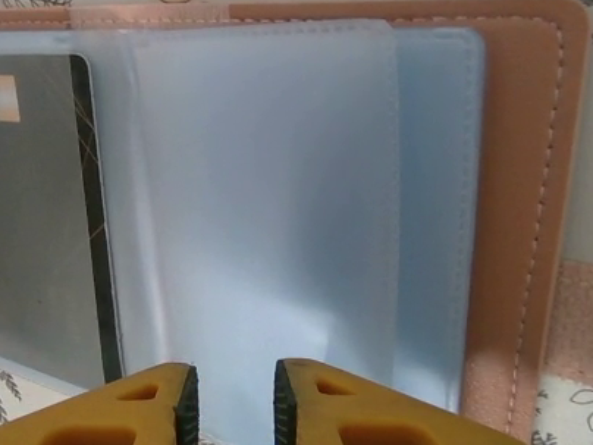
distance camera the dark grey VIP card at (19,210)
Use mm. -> Roughly 141 millimeters
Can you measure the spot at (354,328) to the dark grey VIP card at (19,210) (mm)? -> Roughly 89 millimeters
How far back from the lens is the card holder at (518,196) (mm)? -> Roughly 99 millimeters
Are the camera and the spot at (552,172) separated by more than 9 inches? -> No
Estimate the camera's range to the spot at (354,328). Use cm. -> Roughly 11.7 centimeters
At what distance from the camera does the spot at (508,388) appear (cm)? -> Roughly 11.1 centimeters
